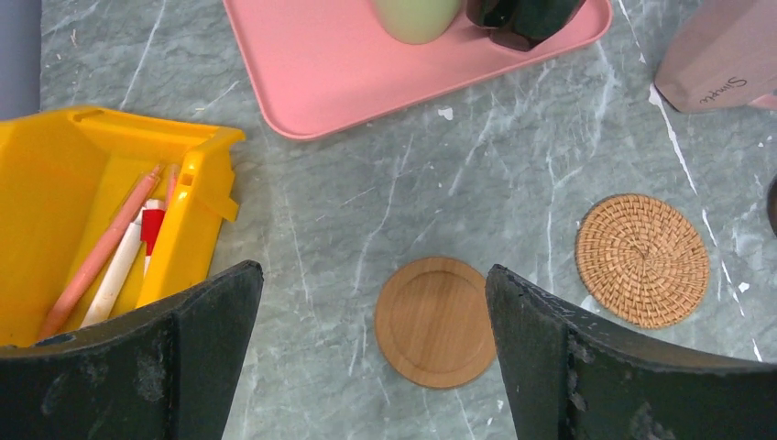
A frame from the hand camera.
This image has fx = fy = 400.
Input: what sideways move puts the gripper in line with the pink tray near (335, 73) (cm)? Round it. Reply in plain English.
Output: To line the gripper up with the pink tray, it needs to move 4 cm to the left.
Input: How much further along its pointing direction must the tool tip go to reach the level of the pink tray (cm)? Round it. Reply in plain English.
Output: Along the gripper's pointing direction, the pink tray lies ahead of the fingertips by 22 cm.
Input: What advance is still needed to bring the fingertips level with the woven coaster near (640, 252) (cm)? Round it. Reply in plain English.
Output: The gripper's remaining advance to be level with the woven coaster near (640, 252) is 9 cm.
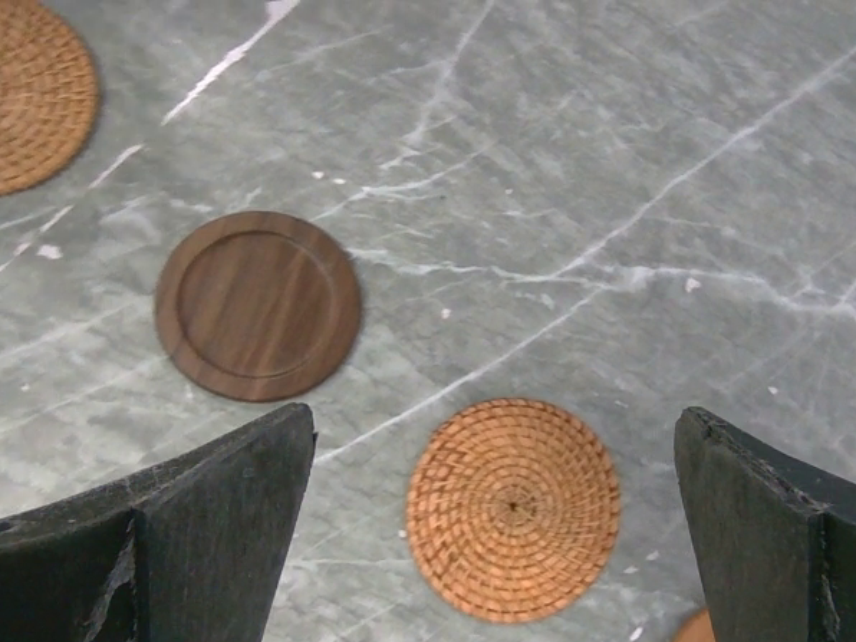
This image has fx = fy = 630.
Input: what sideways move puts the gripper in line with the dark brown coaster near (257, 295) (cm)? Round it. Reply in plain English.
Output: To line the gripper up with the dark brown coaster near (257, 295), it needs to move 11 cm to the left.
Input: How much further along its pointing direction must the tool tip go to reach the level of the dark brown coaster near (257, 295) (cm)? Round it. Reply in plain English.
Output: Along the gripper's pointing direction, the dark brown coaster near (257, 295) lies ahead of the fingertips by 12 cm.
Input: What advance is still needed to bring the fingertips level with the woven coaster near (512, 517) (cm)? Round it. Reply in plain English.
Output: The gripper's remaining advance to be level with the woven coaster near (512, 517) is 5 cm.
